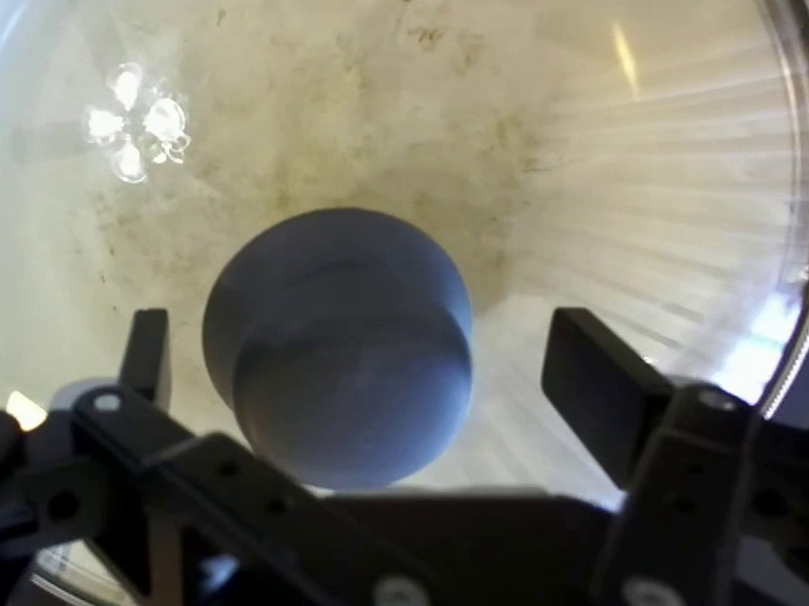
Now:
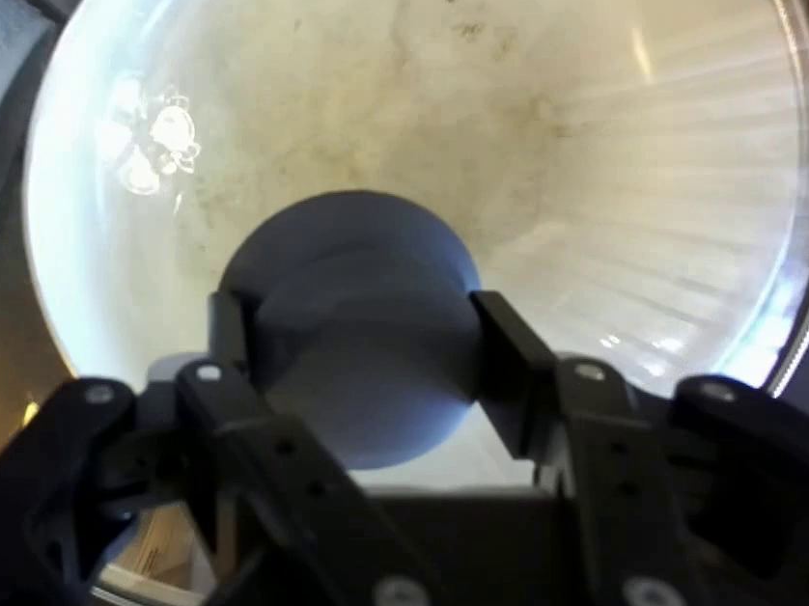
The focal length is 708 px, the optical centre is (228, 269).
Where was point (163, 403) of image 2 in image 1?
on the gripper
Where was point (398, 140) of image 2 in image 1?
[354, 180]
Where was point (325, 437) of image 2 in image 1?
moved
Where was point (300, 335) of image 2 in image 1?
moved
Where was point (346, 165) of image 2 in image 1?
[292, 206]
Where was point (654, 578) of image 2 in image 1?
on the gripper
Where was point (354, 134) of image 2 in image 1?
[303, 170]
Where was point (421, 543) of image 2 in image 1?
on the gripper
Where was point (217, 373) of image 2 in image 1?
on the gripper
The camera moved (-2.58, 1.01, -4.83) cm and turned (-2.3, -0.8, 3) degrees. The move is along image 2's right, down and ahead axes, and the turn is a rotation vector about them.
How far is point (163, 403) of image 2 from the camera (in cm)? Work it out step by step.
In image 1: it moves with the camera, so can't triangulate
Estimated depth: about 12.4 cm
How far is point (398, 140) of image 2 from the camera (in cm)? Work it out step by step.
In image 1: (354, 180)
Lens distortion: small
Corrected for the turn = (354, 180) rotated by (2.3, 0.8, -3) degrees = (359, 144)
Disparity in x = 359 - 398 = -39 px
Pixels from centre = 359 - 228 = 131 px
Depth = (focal length * move right - pixels from centre * move ahead) / disparity = (708 * (-2.58) - 131 * (-4.83)) / (-39) = (-1826.64 - (-632.73)) / (-39) = -1193.91 / (-39) = 30.6 cm
